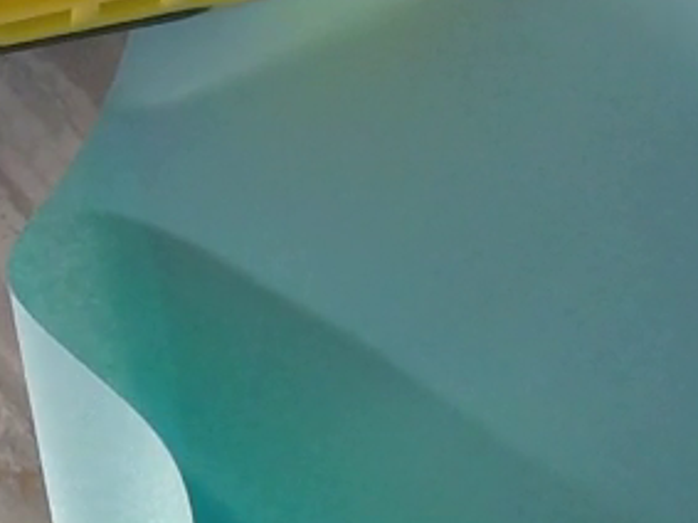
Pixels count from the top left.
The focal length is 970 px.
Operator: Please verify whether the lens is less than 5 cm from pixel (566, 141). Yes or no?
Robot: no
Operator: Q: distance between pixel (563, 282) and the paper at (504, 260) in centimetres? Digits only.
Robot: 0.7
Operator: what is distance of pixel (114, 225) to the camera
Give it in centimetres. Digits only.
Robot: 13.7
